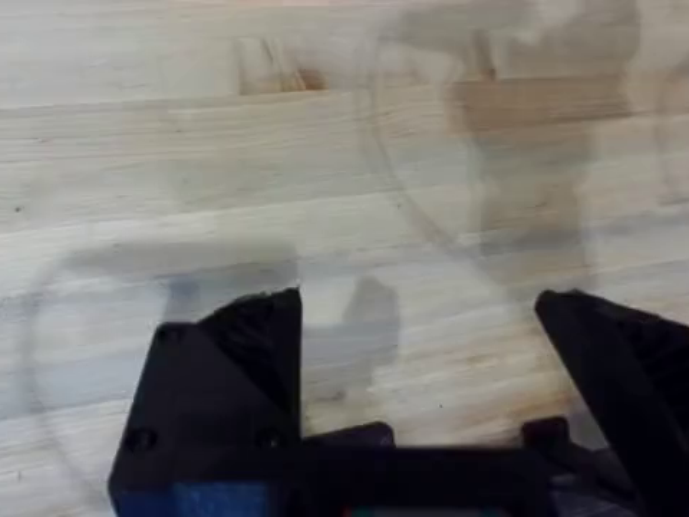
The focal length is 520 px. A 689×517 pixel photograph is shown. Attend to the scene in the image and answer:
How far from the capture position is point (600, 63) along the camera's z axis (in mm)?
531

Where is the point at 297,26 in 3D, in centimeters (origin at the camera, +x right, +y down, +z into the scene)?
(-4.0, -19.5, 44.0)

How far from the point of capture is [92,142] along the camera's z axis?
15.33 inches

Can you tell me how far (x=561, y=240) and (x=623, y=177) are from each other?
9.4 cm

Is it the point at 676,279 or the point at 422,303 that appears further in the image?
the point at 676,279

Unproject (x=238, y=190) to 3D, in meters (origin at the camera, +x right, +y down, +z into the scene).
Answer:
(-0.087, -0.056, 0.423)

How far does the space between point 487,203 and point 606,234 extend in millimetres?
131

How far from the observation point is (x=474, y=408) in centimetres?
48.4

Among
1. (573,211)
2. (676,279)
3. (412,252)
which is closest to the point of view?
(412,252)

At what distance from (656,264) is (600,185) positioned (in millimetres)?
100

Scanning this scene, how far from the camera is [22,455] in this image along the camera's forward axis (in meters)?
0.370

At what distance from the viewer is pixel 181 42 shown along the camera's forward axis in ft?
1.349

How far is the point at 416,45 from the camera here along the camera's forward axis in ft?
1.551

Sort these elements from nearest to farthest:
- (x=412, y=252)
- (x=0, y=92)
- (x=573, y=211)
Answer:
1. (x=0, y=92)
2. (x=412, y=252)
3. (x=573, y=211)

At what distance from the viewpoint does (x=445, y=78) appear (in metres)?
0.481

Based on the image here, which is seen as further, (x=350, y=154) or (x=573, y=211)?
(x=573, y=211)

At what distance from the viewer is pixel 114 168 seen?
39.4 centimetres

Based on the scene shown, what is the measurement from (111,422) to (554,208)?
43.3 centimetres

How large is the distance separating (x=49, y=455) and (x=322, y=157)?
0.318 m

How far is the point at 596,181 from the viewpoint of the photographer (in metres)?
0.527

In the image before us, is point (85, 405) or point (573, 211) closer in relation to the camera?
point (85, 405)

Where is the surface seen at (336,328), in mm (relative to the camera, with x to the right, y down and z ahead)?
(-7, 59, 446)

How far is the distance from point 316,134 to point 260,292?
0.142 metres
